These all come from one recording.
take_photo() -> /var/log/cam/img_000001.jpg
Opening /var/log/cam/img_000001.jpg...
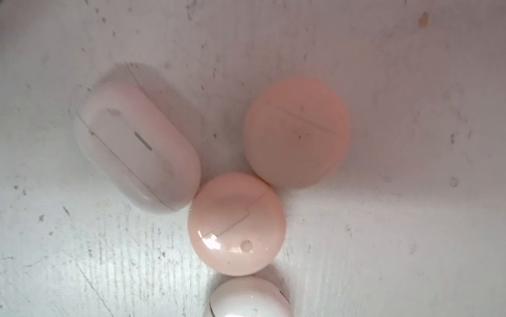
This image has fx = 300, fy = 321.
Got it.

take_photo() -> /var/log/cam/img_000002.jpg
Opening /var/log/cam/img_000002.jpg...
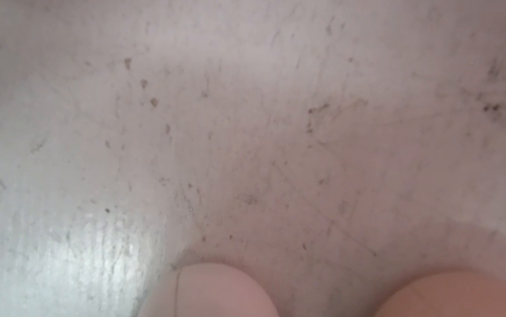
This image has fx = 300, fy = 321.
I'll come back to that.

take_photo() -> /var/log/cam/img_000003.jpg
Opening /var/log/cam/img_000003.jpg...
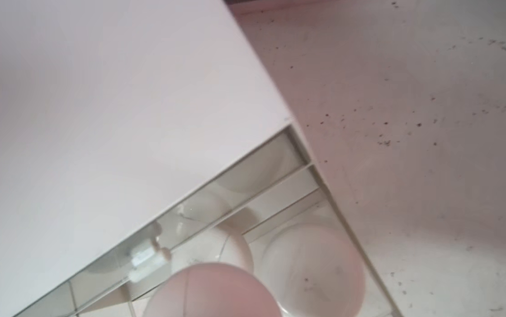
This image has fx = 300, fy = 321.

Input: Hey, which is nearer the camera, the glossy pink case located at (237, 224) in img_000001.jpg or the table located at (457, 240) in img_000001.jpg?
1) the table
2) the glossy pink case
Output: 2
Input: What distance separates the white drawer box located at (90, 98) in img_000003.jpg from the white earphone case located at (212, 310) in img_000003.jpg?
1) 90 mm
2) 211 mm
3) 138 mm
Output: 1
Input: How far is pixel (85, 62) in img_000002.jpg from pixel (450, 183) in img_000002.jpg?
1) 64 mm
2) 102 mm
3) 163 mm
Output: 2
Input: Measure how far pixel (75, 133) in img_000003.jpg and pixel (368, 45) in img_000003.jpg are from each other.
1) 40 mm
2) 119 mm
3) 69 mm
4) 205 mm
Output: 4
